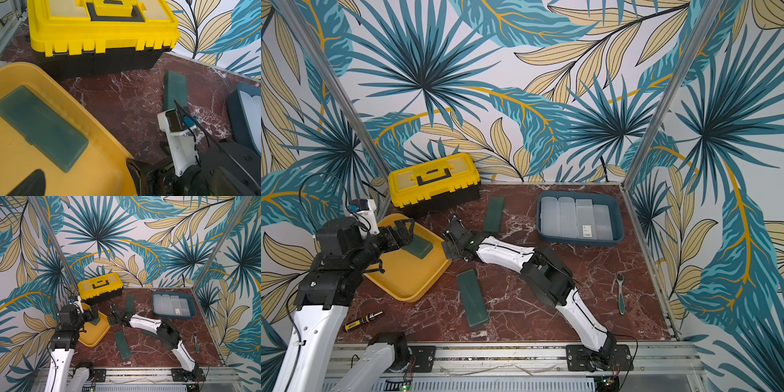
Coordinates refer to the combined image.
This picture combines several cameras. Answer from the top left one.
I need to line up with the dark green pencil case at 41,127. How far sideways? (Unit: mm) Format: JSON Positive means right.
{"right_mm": -178}
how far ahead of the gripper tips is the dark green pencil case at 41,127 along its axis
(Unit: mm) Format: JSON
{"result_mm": 204}
